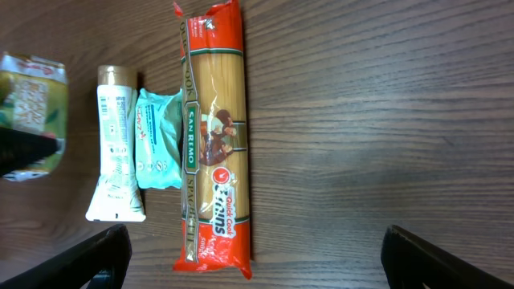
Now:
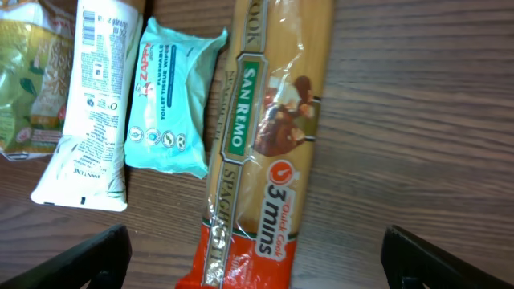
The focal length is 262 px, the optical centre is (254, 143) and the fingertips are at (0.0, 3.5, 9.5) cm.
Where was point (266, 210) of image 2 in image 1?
[216, 202]
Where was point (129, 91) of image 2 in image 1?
[133, 138]
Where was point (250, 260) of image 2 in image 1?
[211, 239]
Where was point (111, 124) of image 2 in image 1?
[124, 162]
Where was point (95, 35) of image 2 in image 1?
[107, 108]
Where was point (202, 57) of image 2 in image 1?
[168, 109]
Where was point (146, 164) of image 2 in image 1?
[150, 185]
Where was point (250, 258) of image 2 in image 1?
[212, 237]
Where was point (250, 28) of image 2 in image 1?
[187, 86]
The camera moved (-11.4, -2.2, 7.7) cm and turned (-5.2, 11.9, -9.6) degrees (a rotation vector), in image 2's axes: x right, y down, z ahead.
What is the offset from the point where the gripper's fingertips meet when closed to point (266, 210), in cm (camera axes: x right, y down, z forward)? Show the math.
In image 1: (216, 202)
Lens distortion: small
Without the rotation = (216, 202) rotated by (5.2, -11.9, 9.6) degrees = (151, 168)
Shift in x = 151 - 266 = -115 px
Pixels from centre = 151 - 254 = -103 px
Depth = (focal length * move right - pixels from centre * move ahead) / shift = (262 * (-11.4) - (-103) * 7.7) / (-115) = (-2986.8 - (-793.1)) / (-115) = -2193.7 / (-115) = 19.1 cm
Right of the camera = (x - centre x) * depth / focal length = (266 - 254) * 19.1 / 262 = 0.9 cm
Down from the camera = (y - centre y) * depth / focal length = (210 - 143) * 19.1 / 262 = 4.9 cm
From the fingertips = (right, down, depth) - fingertips = (0.9, 4.9, 19.1) - (0.0, 3.5, 9.5) = (0.9, 1.4, 9.6) cm
Between the fingers? no
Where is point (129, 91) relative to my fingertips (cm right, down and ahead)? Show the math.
In image 1: (133, 138)
Lens distortion: small
Without the rotation = (133, 138) rotated by (5.2, -11.9, 9.6) degrees = (62, 84)
Shift in x = 62 - 129 = -67 px
Pixels from centre = 62 - 254 = -192 px
Depth = (focal length * move right - pixels from centre * move ahead) / shift = (262 * (-11.4) - (-192) * 7.7) / (-67) = (-2986.8 - (-1478.4)) / (-67) = -1508.4 / (-67) = 22.5 cm
Right of the camera = (x - centre x) * depth / focal length = (129 - 254) * 22.5 / 262 = -10.7 cm
Down from the camera = (y - centre y) * depth / focal length = (91 - 143) * 22.5 / 262 = -4.5 cm
From the fingertips = (right, down, depth) - fingertips = (-10.7, -4.5, 22.5) - (0.0, 3.5, 9.5) = (-10.7, -8.0, 13.0) cm
Between the fingers? no
